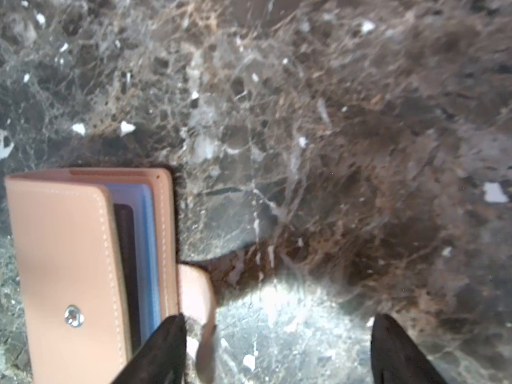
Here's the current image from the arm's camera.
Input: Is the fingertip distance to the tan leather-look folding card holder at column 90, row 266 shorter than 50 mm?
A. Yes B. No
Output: B. No
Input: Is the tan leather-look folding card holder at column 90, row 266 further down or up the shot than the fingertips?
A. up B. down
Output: A. up
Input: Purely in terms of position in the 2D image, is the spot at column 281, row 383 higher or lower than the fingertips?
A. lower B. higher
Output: A. lower
